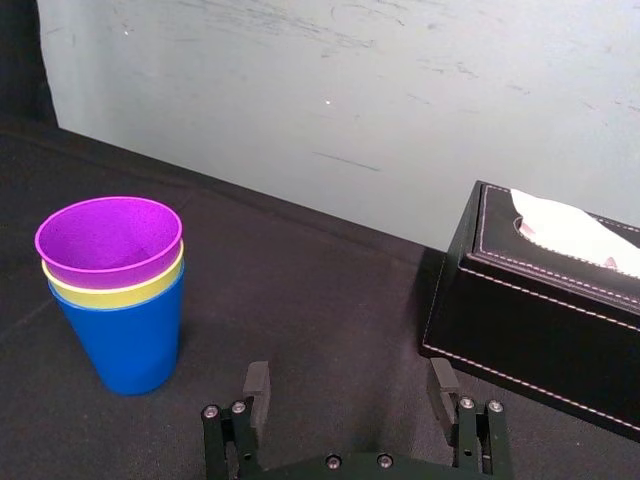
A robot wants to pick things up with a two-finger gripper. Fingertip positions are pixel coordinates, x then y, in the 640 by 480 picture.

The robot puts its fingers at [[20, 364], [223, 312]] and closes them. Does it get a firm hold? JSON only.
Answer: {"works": false, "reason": "slips"}

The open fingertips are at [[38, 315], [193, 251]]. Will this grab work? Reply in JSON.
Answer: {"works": true}

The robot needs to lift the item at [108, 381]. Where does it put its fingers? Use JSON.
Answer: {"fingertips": [[23, 294], [203, 260]]}

